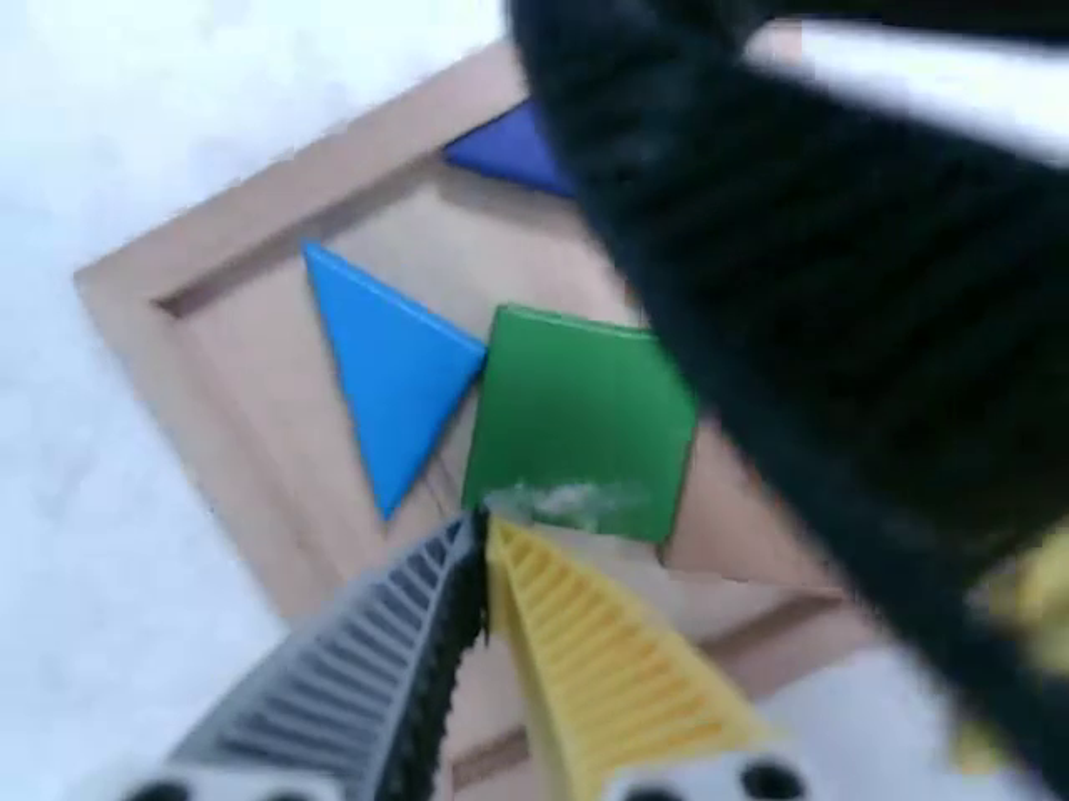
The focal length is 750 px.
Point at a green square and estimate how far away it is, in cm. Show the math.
Pixel: (582, 428)
Endpoints: (476, 404), (689, 445)
Span in pixels = √((689 - 476)² + (445 - 404)²) = 217 px
Physical span ≈ 3.8 cm
Depth = focal length × physical span / span in pixels = 750 × 3.8 / 217 = 13.1 cm
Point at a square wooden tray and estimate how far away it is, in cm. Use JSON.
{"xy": [166, 287], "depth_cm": 12.4}
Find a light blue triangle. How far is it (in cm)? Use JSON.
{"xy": [393, 372], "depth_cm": 12.9}
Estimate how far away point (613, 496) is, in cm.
13.4
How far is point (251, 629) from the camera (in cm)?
14.1
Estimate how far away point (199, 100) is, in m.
0.12
